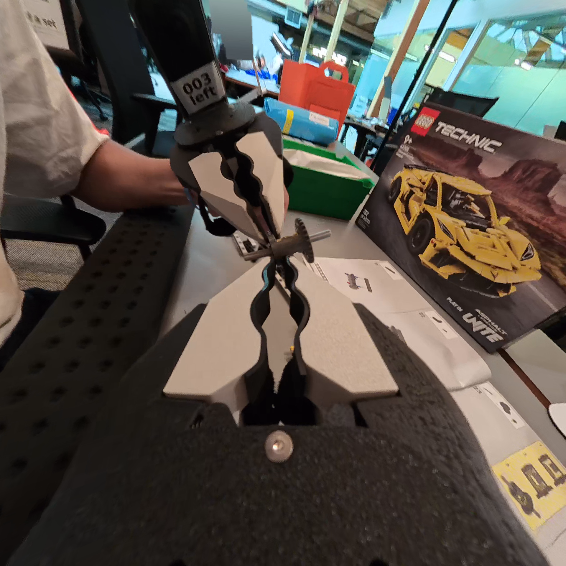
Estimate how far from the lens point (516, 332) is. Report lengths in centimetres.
34.2 cm

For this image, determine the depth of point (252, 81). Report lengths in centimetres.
252.6 cm

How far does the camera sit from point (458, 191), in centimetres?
39.7 cm

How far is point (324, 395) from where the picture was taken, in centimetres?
6.8 cm

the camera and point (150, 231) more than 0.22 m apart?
yes

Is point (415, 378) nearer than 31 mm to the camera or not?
no

